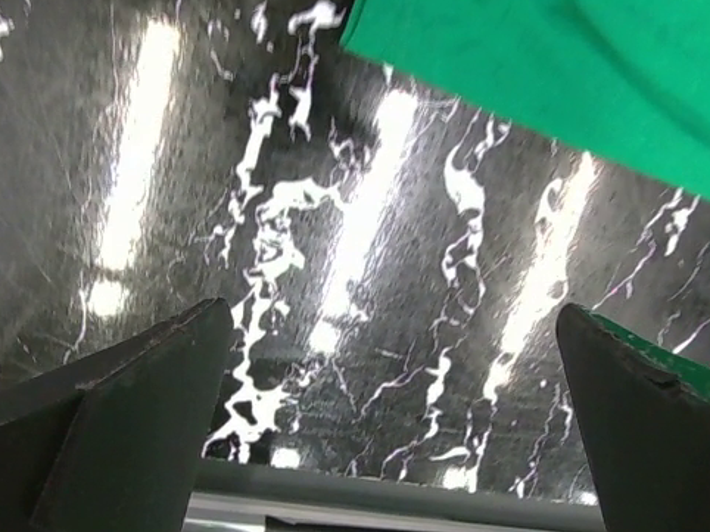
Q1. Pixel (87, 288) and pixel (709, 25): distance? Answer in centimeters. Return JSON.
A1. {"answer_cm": 31.6}

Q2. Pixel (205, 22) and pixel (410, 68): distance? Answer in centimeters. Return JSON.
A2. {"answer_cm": 8.6}

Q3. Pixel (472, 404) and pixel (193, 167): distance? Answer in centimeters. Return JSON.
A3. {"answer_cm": 19.6}

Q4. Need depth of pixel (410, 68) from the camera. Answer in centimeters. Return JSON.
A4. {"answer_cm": 24.6}

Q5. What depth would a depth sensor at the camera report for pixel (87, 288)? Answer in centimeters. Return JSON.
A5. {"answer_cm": 26.9}

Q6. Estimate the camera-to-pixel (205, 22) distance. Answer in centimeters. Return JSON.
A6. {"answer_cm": 23.2}

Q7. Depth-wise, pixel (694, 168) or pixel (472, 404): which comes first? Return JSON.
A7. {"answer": "pixel (694, 168)"}

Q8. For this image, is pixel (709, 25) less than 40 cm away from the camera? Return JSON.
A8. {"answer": true}

